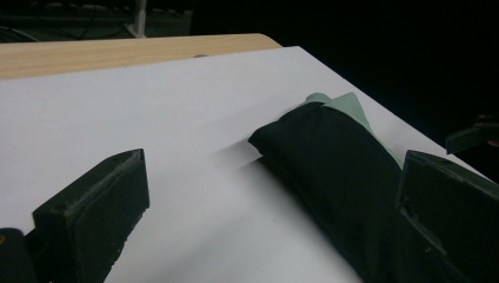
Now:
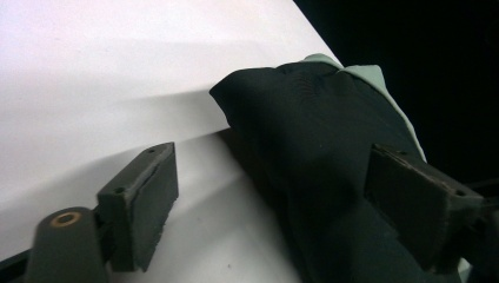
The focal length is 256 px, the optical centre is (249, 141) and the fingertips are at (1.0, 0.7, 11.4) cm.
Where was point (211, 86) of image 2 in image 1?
[247, 135]
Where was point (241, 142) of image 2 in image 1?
[271, 163]
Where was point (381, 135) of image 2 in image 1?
[351, 145]
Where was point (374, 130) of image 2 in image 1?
[343, 142]
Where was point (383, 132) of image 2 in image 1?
[351, 143]
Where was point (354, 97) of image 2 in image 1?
[328, 122]
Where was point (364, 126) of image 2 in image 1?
[333, 138]
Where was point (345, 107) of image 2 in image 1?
[320, 131]
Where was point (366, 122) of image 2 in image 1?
[334, 135]
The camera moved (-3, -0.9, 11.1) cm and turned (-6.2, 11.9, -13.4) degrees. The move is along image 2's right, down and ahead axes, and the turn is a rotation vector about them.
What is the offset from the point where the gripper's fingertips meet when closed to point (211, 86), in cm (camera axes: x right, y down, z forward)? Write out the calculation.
Same point in image 1: (247, 135)
Lens distortion: small
Corrected for the turn = (247, 135) rotated by (6.2, -11.9, 13.4) degrees = (198, 100)
Shift in y = 100 - 86 = 14 px
Pixels from centre = 100 - 141 = -41 px
Depth = (focal length × move down - pixels from centre × move ahead) / shift = (256 × (-0.9) - (-41) × 11.1) / 14 = (-230.4 - (-455.1)) / 14 = 224.7 / 14 = 16.1 cm
Right of the camera = (x - centre x) × depth / focal length = (211 - 249) × 16.1 / 256 = -2.4 cm
Down from the camera = (y - centre y) × depth / focal length = (86 - 141) × 16.1 / 256 = -3.5 cm
From the fingertips = (right, down, depth) - fingertips = (-2.4, -3.5, 16.1) - (1.0, 0.7, 11.4) = (-3.4, -4.2, 4.7) cm
Between the fingers? no
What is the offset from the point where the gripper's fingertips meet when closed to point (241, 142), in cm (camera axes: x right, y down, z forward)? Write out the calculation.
Same point in image 1: (271, 163)
Lens distortion: small, but the point shifts too little to triangulate reliably
Estimated depth ≈ 15.8 cm
Right of the camera = (x - centre x) × depth / focal length = (241 - 249) × 15.8 / 256 = -0.5 cm
Down from the camera = (y - centre y) × depth / focal length = (142 - 141) × 15.8 / 256 = 0.1 cm
From the fingertips = (right, down, depth) - fingertips = (-0.5, 0.1, 15.8) - (1.0, 0.7, 11.4) = (-1.5, -0.6, 4.4) cm
Between the fingers? no
